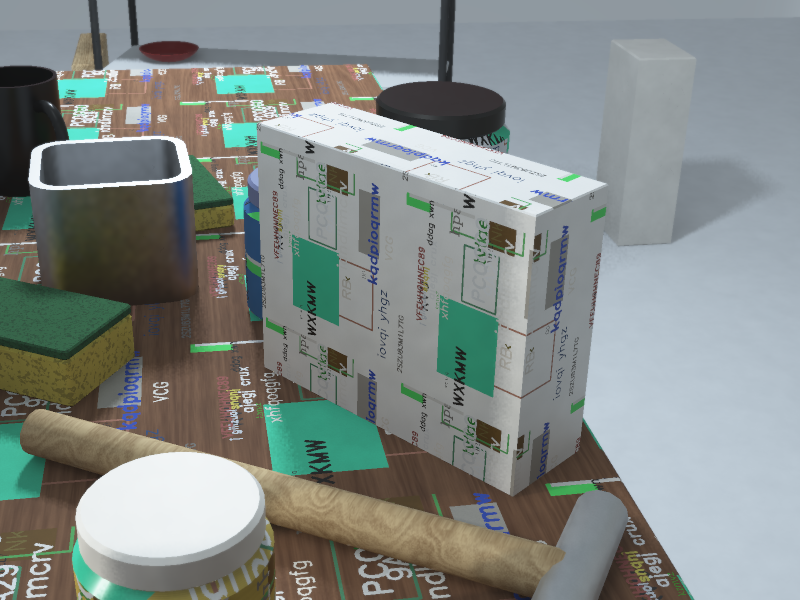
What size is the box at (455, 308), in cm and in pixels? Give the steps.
True size ≈ 20.3 cm
Endpoints: (261, 250), (589, 349)
Size in the image = √((589 − 261)² + (349 − 250)²) = 343 px
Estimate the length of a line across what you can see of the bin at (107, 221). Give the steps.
True size ≈ 10.5 cm
Endpoints: (34, 226), (194, 217)
Size in the image = √((194 − 34)² + (226 − 217)²) = 160 px
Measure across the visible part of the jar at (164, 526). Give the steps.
True size ≈ 7.0 cm
Endpoints: (76, 526), (270, 526)
Size in the image = 270 − 76 = 194 px
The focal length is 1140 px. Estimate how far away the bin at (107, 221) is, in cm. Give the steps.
Distance = focal length × true size ÷ size in the image = 1140 × 10.5 ÷ 160 = 74.8 cm
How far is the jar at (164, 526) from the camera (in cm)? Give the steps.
Distance = focal length × true size ÷ size in the image = 1140 × 7.0 ÷ 194 = 41.1 cm
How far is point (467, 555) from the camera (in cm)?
52.3
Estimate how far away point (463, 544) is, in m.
0.524
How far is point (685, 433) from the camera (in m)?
2.173
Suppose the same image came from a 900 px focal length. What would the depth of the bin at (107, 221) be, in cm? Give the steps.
Distance = focal length × true size ÷ size in the image = 900 × 10.5 ÷ 160 = 59.1 cm
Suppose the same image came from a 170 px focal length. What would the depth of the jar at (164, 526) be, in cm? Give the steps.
Distance = focal length × true size ÷ size in the image = 170 × 7.0 ÷ 194 = 6.1 cm
